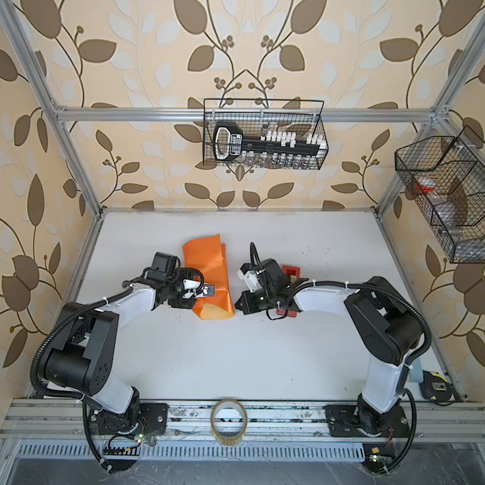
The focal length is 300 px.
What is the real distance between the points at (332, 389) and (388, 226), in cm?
73.3
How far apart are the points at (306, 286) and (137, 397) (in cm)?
47.5
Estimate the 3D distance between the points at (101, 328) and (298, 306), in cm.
44.0
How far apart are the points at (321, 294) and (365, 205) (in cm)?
79.0
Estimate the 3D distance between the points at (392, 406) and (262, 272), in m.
0.401
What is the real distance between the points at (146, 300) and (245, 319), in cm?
39.0
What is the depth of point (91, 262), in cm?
106.9
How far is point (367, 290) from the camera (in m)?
0.558
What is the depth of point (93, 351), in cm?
45.5
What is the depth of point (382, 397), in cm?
61.0
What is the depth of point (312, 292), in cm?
66.4
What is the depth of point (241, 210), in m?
1.256
